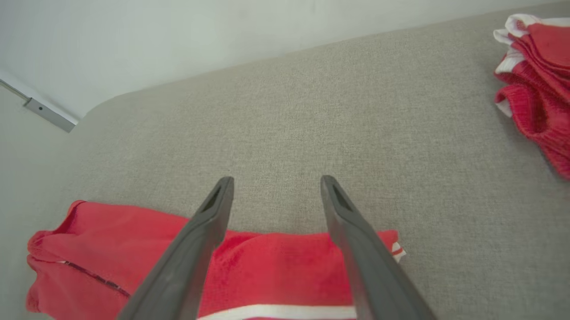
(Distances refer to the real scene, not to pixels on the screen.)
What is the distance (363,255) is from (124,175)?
0.345 meters

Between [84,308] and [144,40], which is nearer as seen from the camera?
[84,308]

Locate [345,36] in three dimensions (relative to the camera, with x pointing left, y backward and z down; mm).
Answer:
(-132, -460, -264)

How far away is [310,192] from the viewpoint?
0.200m

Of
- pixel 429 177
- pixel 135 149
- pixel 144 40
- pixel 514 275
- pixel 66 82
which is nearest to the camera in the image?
pixel 514 275

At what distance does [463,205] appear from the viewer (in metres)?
0.158

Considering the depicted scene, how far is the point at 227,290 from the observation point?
16.0 centimetres

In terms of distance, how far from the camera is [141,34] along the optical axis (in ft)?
1.708

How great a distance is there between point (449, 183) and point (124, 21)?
27.45 inches

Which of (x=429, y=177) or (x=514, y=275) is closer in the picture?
(x=514, y=275)

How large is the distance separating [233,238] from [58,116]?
1108 millimetres

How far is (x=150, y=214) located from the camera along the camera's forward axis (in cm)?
23.6

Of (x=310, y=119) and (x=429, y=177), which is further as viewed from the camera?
(x=310, y=119)

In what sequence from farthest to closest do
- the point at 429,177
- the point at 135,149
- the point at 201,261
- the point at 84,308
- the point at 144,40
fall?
the point at 144,40, the point at 135,149, the point at 84,308, the point at 429,177, the point at 201,261

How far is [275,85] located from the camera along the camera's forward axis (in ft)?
1.002

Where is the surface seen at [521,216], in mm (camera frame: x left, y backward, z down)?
(-164, -143, 39)

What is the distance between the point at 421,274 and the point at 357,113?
15.3cm

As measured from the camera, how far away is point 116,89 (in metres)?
0.712

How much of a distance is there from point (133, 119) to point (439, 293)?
0.483m

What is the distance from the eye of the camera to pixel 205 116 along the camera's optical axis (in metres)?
0.314

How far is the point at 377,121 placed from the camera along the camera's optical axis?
0.710 ft

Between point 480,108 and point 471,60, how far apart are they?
2.85 inches

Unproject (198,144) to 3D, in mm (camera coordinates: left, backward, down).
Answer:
(111, -284, -20)
